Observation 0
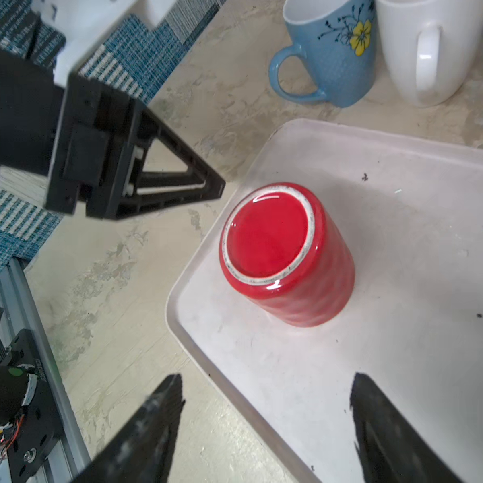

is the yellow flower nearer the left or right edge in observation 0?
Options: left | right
right
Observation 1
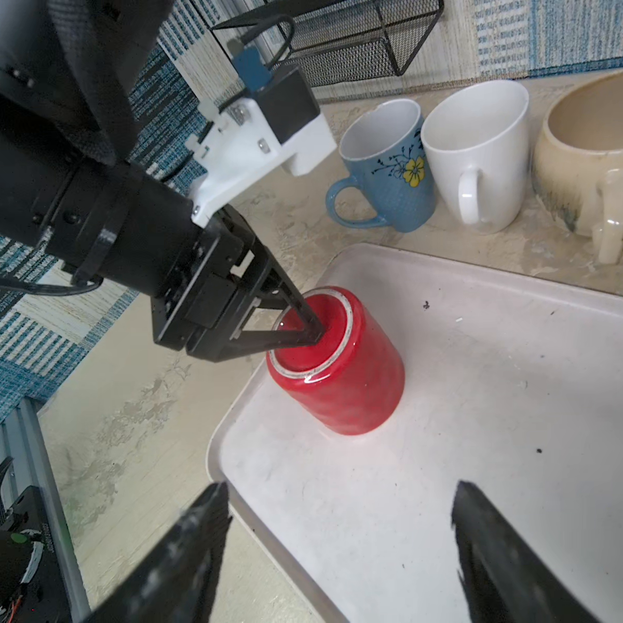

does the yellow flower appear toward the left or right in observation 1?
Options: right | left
right
